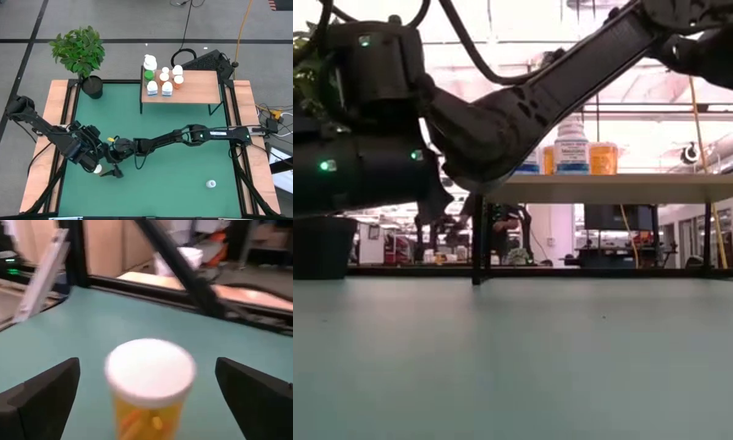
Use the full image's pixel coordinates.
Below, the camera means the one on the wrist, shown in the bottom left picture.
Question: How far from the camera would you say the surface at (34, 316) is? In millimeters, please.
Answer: ~255 mm.

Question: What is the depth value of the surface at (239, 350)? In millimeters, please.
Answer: ~209 mm.

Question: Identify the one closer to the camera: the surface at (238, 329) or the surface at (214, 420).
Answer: The surface at (214, 420).

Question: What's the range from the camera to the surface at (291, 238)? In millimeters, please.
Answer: ~2852 mm.

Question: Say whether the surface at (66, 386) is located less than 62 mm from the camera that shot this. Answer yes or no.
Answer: No.

